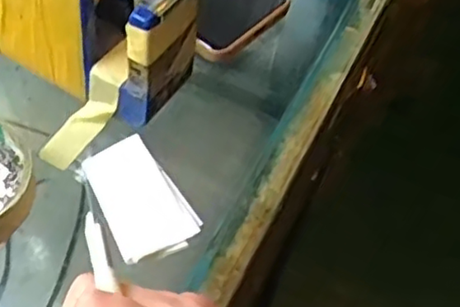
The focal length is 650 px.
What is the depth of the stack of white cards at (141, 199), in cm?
34.2
